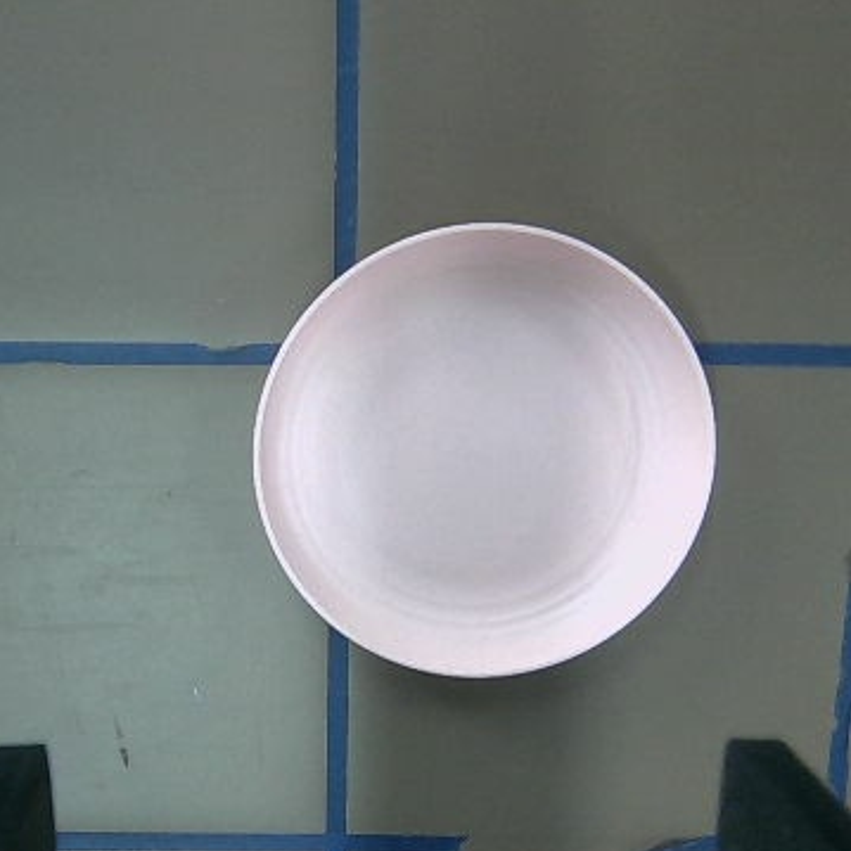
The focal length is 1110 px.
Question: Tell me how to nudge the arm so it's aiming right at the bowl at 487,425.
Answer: 6.2 centimetres to the right, 0.4 centimetres up.

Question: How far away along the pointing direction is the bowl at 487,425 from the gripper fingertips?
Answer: 34.0 centimetres.

